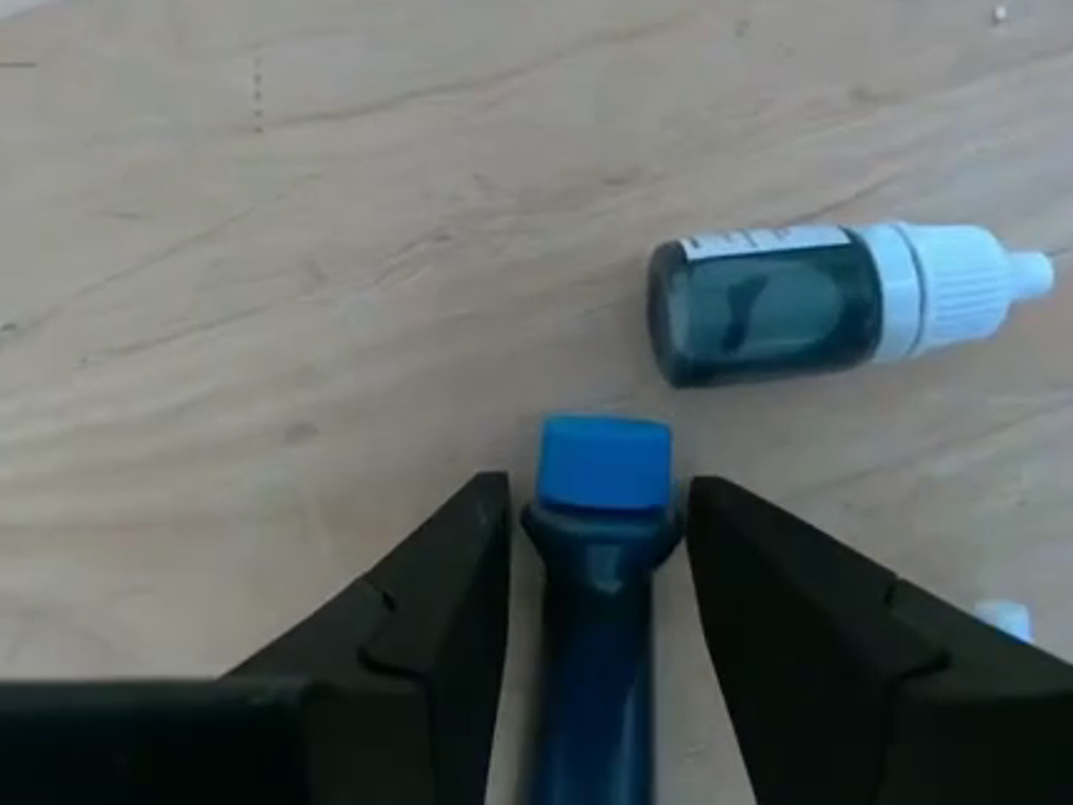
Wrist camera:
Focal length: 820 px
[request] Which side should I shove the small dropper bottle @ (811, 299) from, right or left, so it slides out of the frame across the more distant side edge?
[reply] right
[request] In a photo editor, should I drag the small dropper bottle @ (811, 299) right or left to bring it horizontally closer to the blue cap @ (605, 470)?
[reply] left
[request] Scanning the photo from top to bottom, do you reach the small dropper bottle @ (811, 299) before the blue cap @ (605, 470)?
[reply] yes
